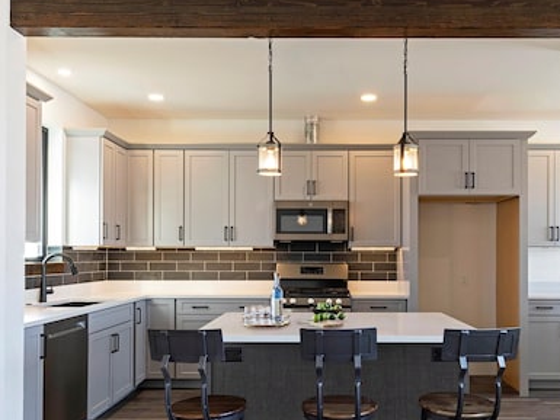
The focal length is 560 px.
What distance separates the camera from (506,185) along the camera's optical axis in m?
5.05

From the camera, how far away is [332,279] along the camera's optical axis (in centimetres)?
560

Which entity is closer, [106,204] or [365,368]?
[365,368]

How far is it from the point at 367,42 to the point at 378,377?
2.20 m

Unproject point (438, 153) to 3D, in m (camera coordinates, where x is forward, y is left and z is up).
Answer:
(5.14, -1.46, 0.52)

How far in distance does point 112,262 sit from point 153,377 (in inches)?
54.2

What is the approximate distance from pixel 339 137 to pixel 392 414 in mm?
3646

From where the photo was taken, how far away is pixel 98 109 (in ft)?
18.9

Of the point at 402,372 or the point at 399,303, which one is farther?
the point at 399,303

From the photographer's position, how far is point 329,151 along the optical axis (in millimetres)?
5613

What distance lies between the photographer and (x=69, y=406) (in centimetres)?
369

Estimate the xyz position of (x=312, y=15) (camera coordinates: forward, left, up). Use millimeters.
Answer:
(2896, -166, 976)

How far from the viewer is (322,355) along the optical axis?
2.25 m

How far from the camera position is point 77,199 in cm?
519

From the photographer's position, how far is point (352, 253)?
19.0ft

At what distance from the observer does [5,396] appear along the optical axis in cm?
282

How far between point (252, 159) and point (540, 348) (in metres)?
3.27

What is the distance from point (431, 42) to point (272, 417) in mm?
2586

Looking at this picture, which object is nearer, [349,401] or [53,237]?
[349,401]

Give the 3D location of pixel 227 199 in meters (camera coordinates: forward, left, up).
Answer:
(5.68, 0.51, 0.10)

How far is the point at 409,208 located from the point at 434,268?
96 centimetres
